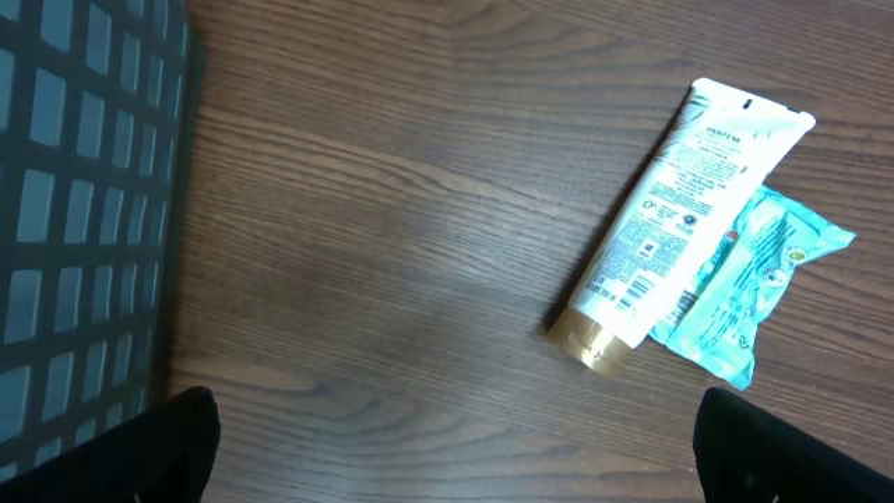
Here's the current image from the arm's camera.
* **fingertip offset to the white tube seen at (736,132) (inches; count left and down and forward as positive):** -7.3, -0.6, 8.8
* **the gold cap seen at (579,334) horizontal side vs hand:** right
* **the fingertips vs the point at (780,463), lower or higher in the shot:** higher
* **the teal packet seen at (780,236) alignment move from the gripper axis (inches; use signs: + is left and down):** -8.2, 1.7
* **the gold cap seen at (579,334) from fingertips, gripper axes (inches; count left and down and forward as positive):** -3.1, 3.7, 6.1
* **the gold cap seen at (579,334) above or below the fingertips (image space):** above
